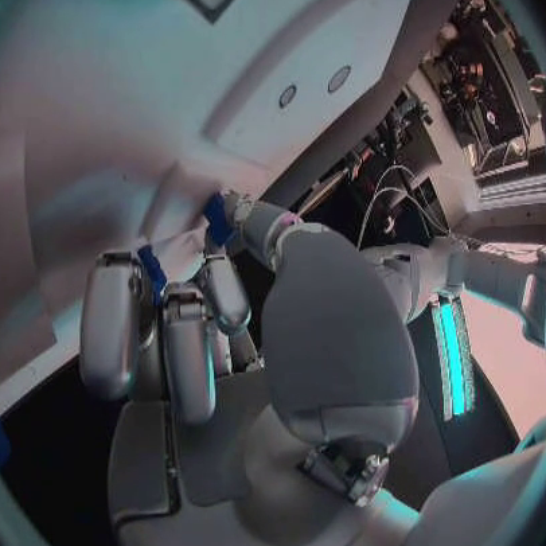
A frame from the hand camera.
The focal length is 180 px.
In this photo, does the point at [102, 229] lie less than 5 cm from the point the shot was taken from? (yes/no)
No
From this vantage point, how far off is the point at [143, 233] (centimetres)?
9.6
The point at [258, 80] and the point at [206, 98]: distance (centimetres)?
2.6
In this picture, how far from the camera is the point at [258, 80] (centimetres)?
6.4
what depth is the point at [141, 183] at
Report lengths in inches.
2.6
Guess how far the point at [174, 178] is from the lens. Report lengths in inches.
3.2
